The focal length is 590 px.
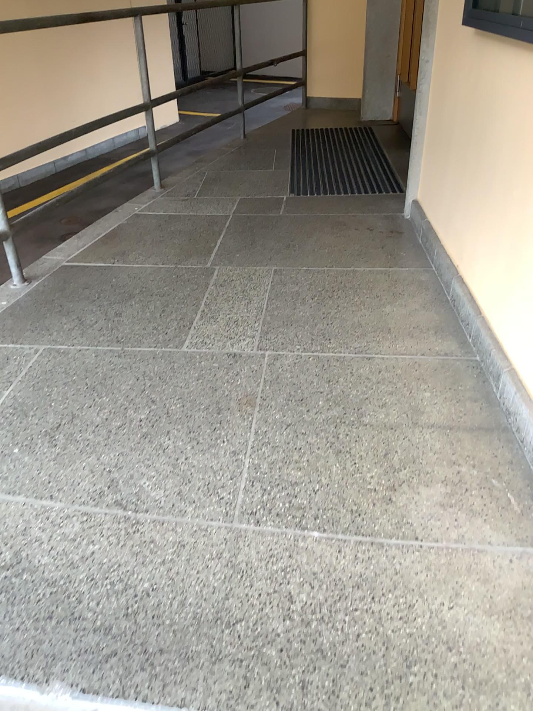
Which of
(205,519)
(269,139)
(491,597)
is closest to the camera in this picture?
(491,597)

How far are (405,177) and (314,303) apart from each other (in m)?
1.69

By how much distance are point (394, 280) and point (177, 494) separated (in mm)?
1366

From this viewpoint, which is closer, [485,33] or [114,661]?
[114,661]

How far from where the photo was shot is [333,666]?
1040 mm

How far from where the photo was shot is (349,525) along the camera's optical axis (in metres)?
1.31

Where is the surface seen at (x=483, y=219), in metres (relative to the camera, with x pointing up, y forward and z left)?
(0.41, 1.90, -0.70)

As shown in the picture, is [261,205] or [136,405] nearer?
[136,405]

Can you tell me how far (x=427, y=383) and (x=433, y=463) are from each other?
13.7 inches

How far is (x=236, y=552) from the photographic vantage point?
1.25 metres

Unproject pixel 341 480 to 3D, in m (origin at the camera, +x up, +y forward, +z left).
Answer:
(-0.32, 1.43, -0.18)

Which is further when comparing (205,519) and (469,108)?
(469,108)

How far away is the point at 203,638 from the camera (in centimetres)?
109

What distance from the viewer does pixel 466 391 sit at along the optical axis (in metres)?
1.71

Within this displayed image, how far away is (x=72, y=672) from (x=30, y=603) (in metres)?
0.19

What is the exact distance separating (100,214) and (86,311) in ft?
3.44

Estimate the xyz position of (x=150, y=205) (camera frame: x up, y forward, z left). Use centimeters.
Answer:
(79, 329, 64)

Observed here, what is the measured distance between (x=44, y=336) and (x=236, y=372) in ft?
2.40

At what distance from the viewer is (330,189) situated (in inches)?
136

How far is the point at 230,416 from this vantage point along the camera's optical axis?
1.65 m

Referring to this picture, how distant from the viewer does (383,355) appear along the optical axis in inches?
74.6

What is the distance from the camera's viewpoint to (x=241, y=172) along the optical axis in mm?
3807

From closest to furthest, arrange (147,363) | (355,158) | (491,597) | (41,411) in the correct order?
(491,597) < (41,411) < (147,363) < (355,158)
